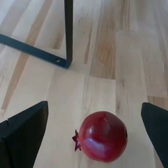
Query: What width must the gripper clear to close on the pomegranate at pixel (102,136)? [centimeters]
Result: 4.6 centimeters.
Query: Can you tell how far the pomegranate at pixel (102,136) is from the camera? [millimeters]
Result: 134 millimeters.
